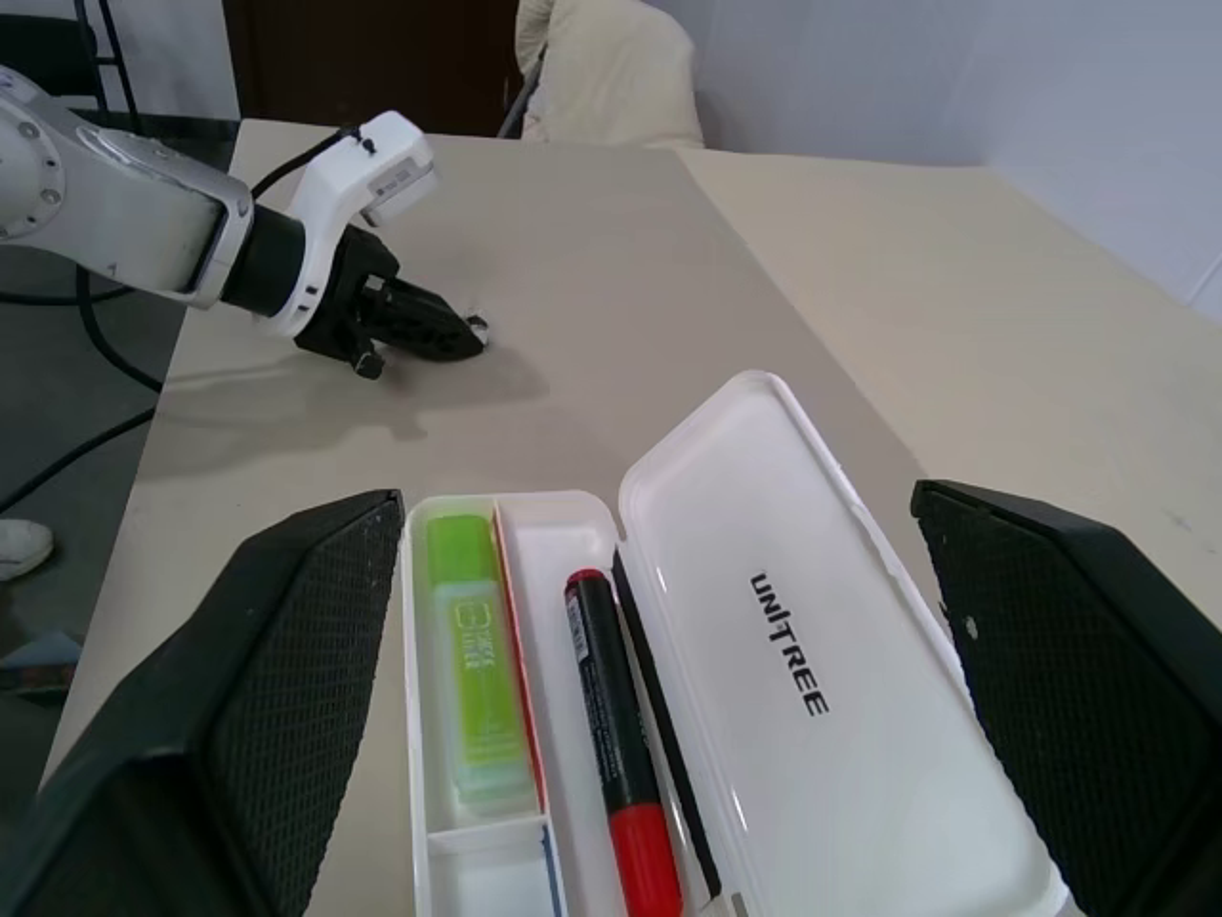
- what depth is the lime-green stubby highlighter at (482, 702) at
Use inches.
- 10.2 inches
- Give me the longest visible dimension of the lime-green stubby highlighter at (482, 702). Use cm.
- 11.5 centimeters
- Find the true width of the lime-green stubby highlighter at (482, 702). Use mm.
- 28 millimeters
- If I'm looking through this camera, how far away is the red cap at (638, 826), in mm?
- 231 millimeters
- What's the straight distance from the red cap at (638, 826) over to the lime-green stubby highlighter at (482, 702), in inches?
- 2.6 inches
